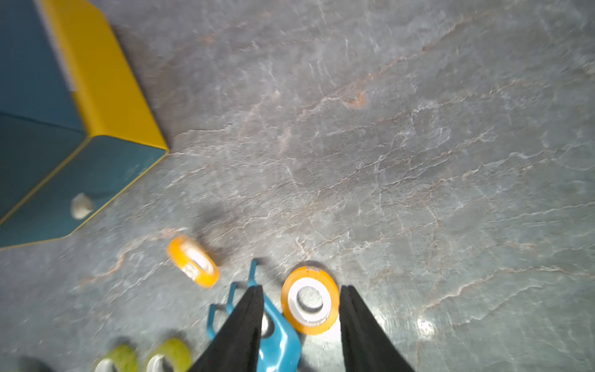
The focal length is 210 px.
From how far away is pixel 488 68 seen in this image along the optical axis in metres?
0.174

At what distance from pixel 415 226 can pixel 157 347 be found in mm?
281

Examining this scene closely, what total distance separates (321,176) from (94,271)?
0.299 m

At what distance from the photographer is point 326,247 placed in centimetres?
19.6

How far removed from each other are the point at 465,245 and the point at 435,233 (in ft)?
0.076

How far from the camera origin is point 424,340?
0.174 m

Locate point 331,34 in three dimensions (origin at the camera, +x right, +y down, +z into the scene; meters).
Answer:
(0.032, -0.134, 0.204)

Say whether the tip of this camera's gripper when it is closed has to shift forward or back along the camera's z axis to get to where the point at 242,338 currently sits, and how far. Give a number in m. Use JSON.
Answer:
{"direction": "back", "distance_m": 0.026}

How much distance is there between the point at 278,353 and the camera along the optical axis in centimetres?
18.0

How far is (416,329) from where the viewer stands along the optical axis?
176mm

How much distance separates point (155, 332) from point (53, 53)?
10.43 inches

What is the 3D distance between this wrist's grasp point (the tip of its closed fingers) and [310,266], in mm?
106

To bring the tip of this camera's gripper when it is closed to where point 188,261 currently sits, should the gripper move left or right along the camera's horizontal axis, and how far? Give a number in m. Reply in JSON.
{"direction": "left", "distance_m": 0.099}

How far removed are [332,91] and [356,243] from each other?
0.135m

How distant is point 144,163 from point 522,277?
0.360 meters

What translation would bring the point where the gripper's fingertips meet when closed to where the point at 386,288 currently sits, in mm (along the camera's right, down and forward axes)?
(76, 37, 87)

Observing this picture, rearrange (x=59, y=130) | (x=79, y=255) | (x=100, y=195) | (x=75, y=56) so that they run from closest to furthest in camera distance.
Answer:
(x=59, y=130) < (x=75, y=56) < (x=100, y=195) < (x=79, y=255)

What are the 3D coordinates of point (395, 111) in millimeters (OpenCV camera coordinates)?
(88, -58, 188)

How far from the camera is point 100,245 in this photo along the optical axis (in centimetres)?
25.6

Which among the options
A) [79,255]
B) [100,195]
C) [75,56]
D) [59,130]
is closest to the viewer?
[59,130]

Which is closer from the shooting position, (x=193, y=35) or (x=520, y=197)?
(x=520, y=197)

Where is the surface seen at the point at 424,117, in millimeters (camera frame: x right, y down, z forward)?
(110, -52, 183)

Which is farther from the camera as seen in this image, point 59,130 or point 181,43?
point 181,43

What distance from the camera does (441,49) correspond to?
0.597ft

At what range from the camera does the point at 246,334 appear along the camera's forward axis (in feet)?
0.239

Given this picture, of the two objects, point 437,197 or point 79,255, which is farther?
point 79,255

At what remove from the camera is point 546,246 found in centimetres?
15.9
